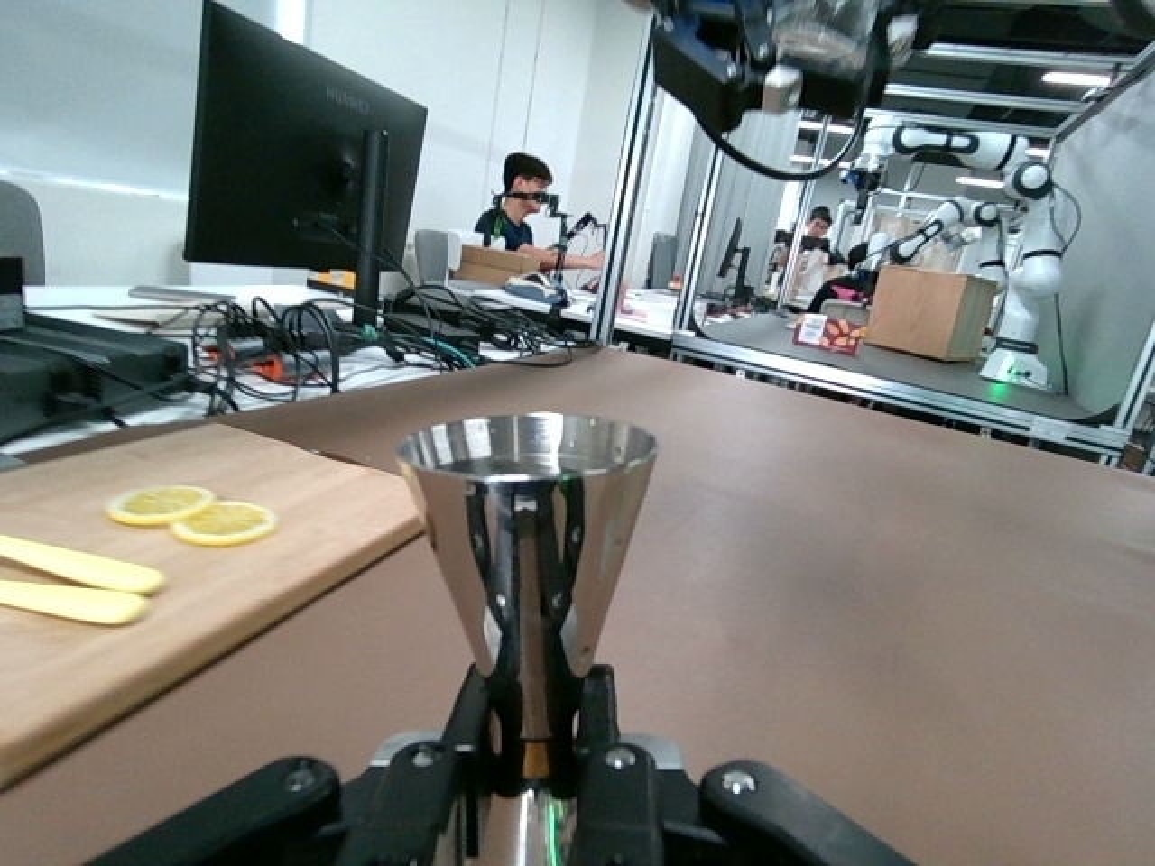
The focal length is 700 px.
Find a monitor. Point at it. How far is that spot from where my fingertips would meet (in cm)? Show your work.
Where the fingertips would meet: at (540, 704), depth ~ 16.4 cm
Monitor: at (307, 148), depth ~ 106.5 cm
Forward = object depth - fingertip depth = 106.5 - 16.4 = 90.1 cm
Right of the fingertips ~ -41.4 cm
Down from the fingertips ~ -51.0 cm
Straight-line distance = sqrt(forward**2 + right**2 + down**2) = sqrt(90.1**2 + (-41.4)**2 + (-51.0)**2) = 111.5 cm
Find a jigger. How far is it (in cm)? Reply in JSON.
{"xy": [527, 497], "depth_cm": 10.6}
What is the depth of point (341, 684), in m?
0.342
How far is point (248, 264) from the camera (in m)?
1.023
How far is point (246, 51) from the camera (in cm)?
91.6
